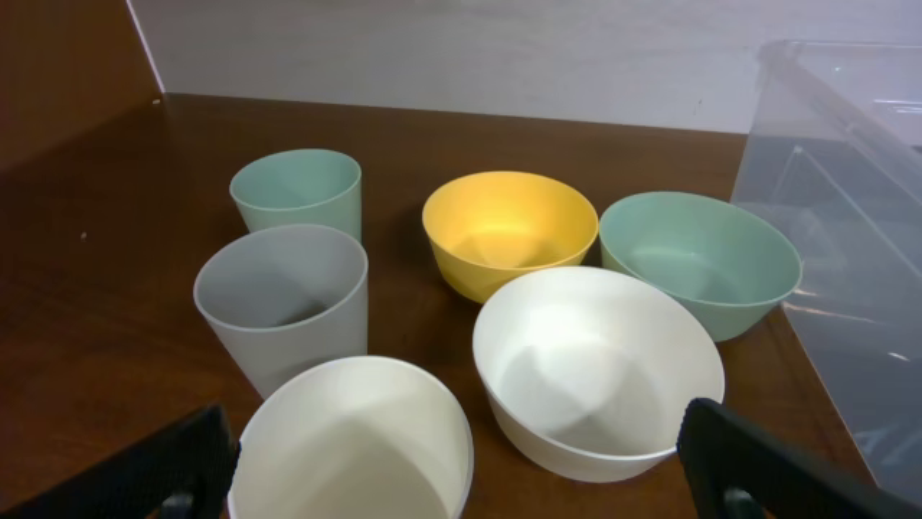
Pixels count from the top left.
Q1. The white cup at (280, 293) sideways from the fingers: how far (millimeters)?
A1. 102 mm left.

Q2. Along the direction of approach, how far does the white cup at (280, 293) lie ahead of the tips (millimeters)?
A2. Roughly 155 mm.

